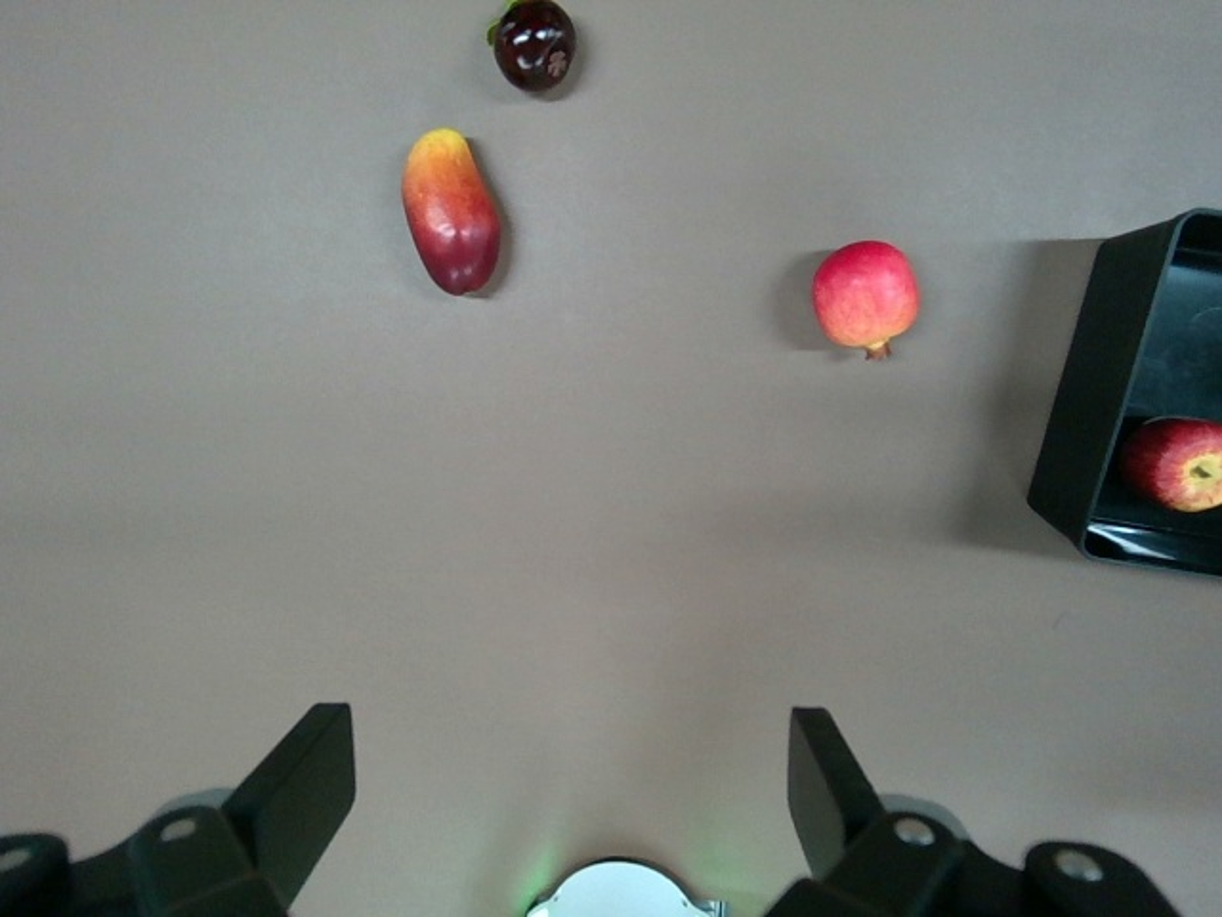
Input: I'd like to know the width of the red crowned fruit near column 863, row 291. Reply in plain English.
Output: Edge to edge, the red crowned fruit near column 863, row 291 spans 7.7 centimeters.
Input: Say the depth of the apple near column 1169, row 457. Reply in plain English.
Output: The camera depth at the apple near column 1169, row 457 is 54.0 centimeters.
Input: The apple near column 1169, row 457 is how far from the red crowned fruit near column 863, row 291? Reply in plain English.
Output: The apple near column 1169, row 457 lies at a distance from the red crowned fruit near column 863, row 291 of about 26.1 centimeters.
